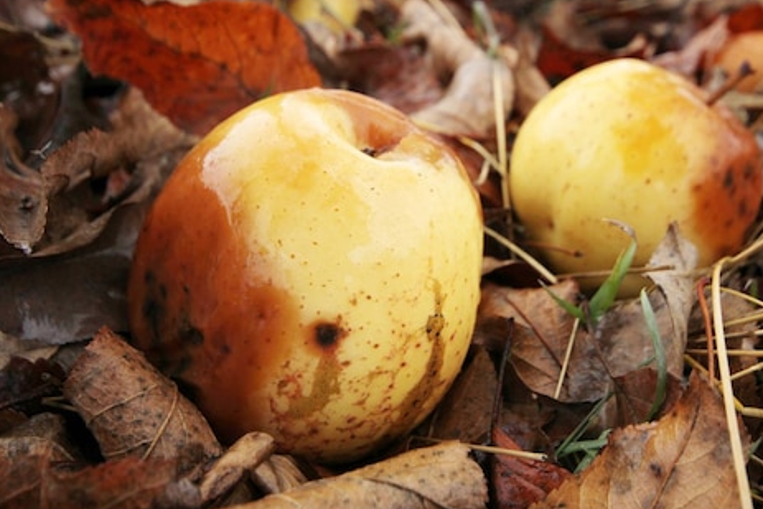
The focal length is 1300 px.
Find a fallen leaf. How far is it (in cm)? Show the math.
Position in the image: (187, 50)
Opposite edges: (51, 14), (318, 79)
Size in the image = √((318 − 51)² + (79 − 14)²) = 275 px
Actual size ≈ 6.6 cm
Distance = focal length × actual size / size in the image = 1300 × 6.6 / 275 = 31.2 cm
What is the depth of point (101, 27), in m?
0.303
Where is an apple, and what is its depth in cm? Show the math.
Position in the image: (310, 274)
Opposite edges: (261, 429), (369, 99)
Size in the image = √((369 − 261)² + (429 − 99)²) = 347 px
Actual size ≈ 6.6 cm
Distance = focal length × actual size / size in the image = 1300 × 6.6 / 347 = 24.7 cm
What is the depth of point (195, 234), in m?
0.248
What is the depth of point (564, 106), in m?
0.305
